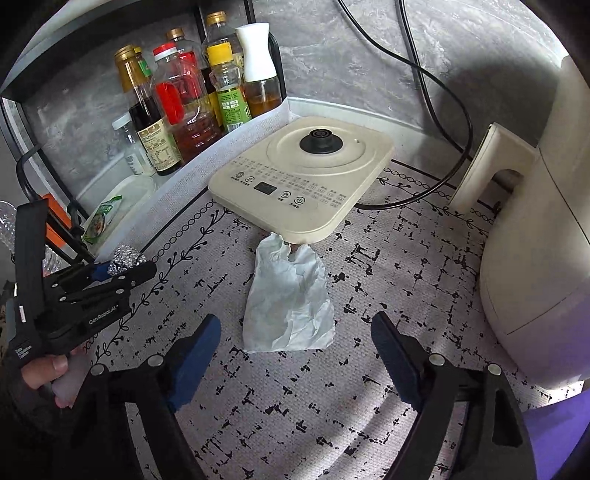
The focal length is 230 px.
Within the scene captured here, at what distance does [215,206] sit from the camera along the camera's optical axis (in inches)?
10.52

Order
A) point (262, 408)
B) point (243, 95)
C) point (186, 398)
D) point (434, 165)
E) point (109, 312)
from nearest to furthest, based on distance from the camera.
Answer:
1. point (186, 398)
2. point (109, 312)
3. point (262, 408)
4. point (434, 165)
5. point (243, 95)

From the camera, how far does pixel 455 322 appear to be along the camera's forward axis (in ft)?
0.514

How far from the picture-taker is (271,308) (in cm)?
17.5

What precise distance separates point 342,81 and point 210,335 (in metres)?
0.360

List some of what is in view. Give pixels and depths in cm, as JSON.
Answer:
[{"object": "crumpled tissue", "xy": [290, 299], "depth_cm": 17.5}]

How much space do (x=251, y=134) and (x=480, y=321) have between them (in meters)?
0.388

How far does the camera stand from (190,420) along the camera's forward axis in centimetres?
13.6

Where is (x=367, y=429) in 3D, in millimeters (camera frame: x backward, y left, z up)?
(-123, -54, -129)

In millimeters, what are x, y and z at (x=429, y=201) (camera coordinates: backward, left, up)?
(-237, -165, 64)

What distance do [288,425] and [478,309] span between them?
196 millimetres

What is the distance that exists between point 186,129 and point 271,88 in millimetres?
148

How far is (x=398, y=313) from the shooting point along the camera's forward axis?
17.2 centimetres

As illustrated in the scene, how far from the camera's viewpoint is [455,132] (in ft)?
0.695

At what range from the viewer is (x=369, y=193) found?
253 mm

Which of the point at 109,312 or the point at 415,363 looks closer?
the point at 415,363

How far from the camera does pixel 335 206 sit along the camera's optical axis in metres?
0.206

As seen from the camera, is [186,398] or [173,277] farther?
[173,277]
